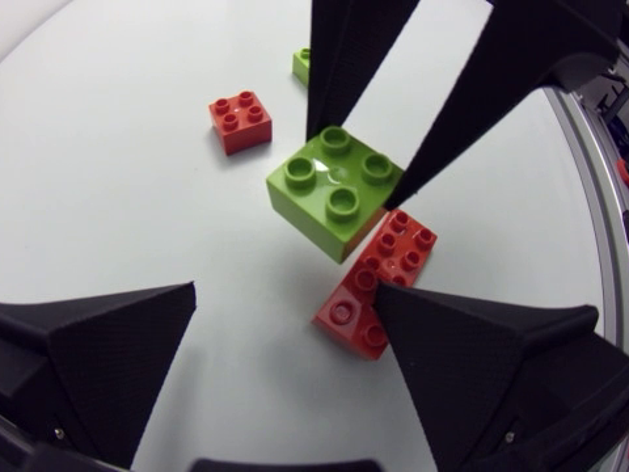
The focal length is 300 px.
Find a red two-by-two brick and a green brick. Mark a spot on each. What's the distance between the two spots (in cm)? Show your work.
Red two-by-two brick: at (237, 112), depth ≈ 17.3 cm
Green brick: at (330, 185), depth ≈ 8.5 cm
Gap in the image plane ≈ 6.8 cm
Depth gap = 17.3 - 8.5 = 8.8 cm
Straight-line distance = sqrt(gap in the image plane^2 + depth gap^2) = sqrt(6.8^2 + 8.8^2) = 11.1 cm
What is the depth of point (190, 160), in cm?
17.8
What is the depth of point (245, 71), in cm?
22.1
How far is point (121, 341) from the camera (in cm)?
6.1
